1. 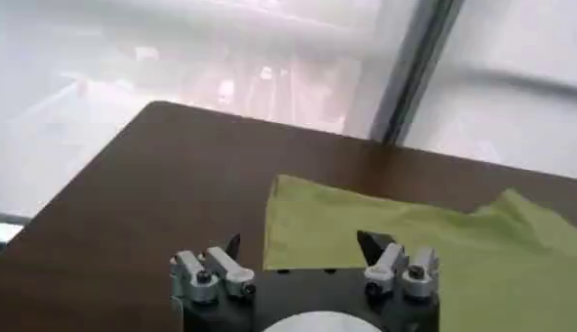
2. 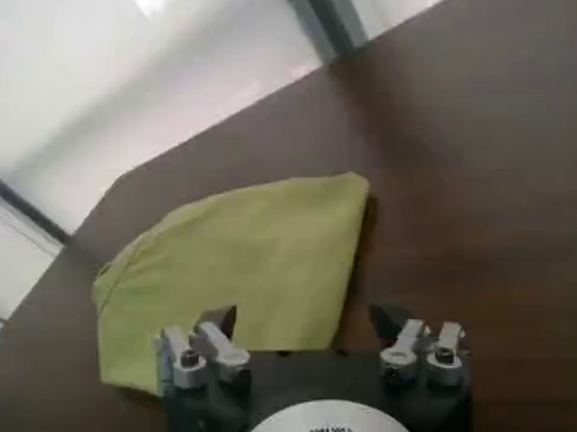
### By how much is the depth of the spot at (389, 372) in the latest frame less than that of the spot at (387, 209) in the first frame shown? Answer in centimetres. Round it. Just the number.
31

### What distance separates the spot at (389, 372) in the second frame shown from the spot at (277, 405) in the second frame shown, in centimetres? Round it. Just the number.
4

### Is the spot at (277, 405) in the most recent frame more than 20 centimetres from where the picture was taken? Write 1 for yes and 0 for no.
0

